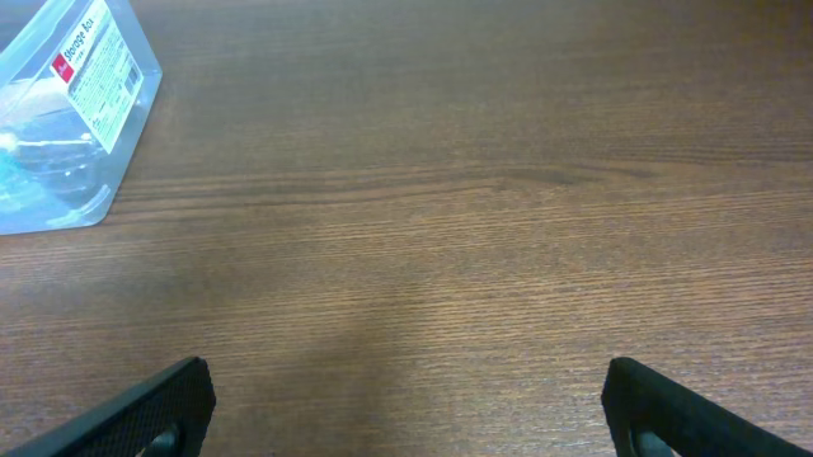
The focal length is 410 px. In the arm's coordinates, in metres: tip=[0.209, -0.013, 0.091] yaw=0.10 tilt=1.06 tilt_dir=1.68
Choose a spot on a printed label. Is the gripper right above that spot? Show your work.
Printed label: at (94, 65)
Spot straight below the gripper: (409, 447)
Gap right in the image ≈ -0.182 m
Gap up in the image ≈ 0.188 m
Image right, in the arm's axes = (cos(yaw), sin(yaw)) = (cos(0.10), sin(0.10)) = (0.995, 0.100)
Image up, in the arm's axes = (-sin(yaw), cos(yaw)) = (-0.100, 0.995)
Move = gap right × image right + gap up × image up = -0.182 × (0.995, 0.100) + 0.188 × (-0.100, 0.995) = (-0.200, 0.169) m
Goal = tip + move = (0.209, -0.013) + (-0.200, 0.169) = (0.009, 0.156) m
Length of the move = √((-0.200)² + 0.169²) = 0.262 m
Lined up (within 0.02 m)? 0.262 ≥ 0.02, so no
